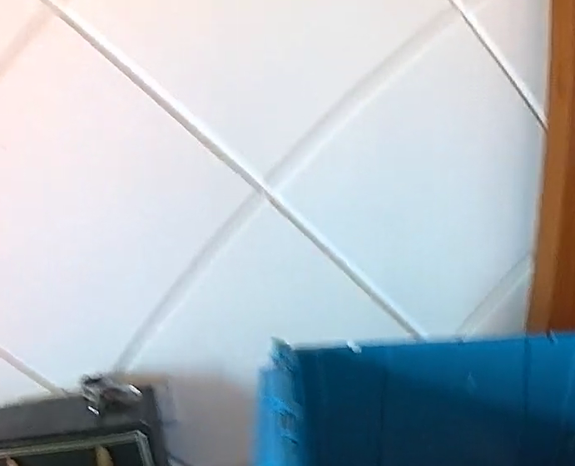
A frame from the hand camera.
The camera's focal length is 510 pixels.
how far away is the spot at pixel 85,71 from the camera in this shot 62.0 cm
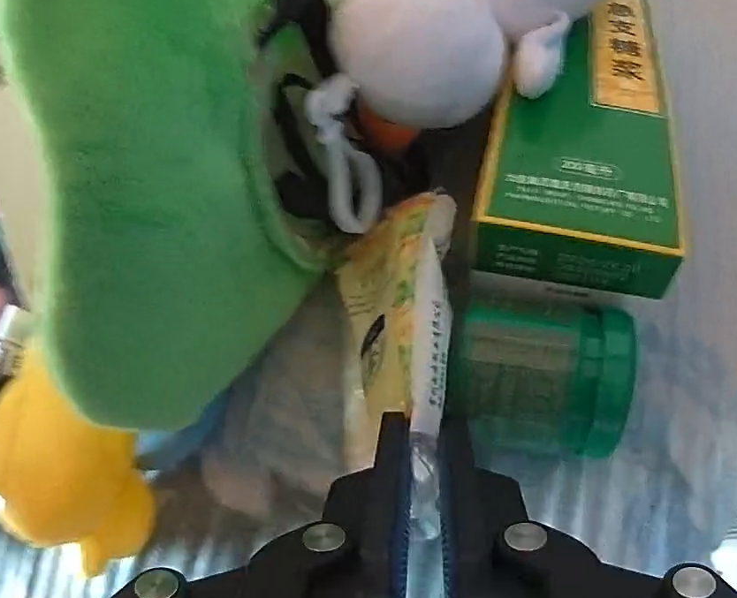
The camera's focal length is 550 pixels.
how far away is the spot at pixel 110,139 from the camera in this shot 8.3 cm
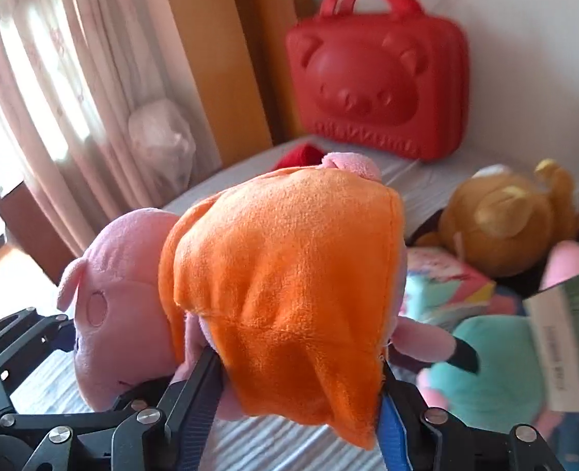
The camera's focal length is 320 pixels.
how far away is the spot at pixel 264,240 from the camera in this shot 9.2 cm
